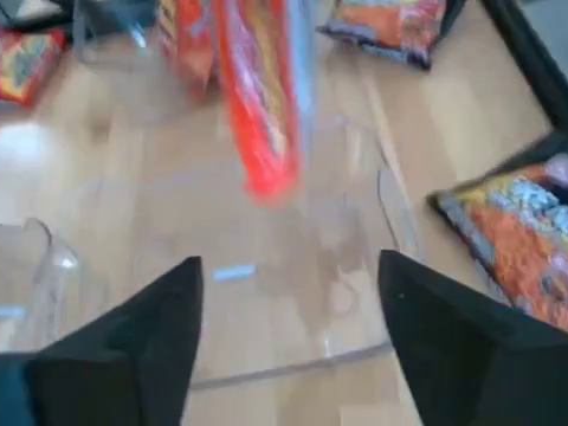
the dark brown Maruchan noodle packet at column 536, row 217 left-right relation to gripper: Right.
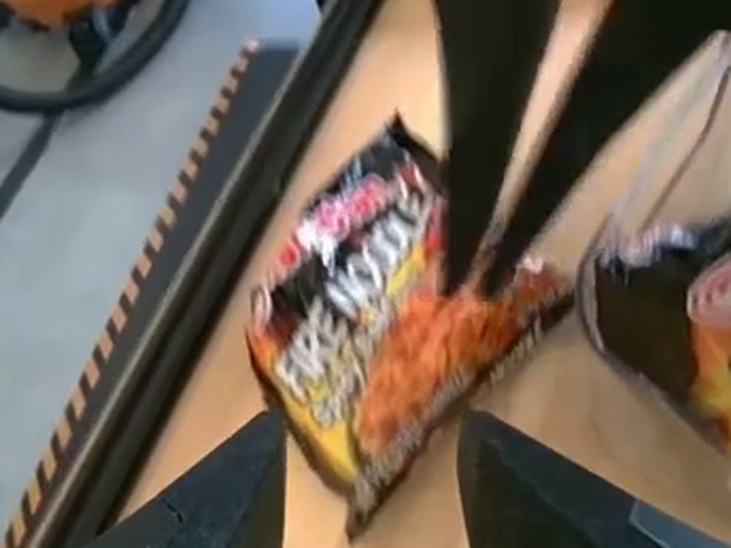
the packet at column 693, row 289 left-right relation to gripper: Right.
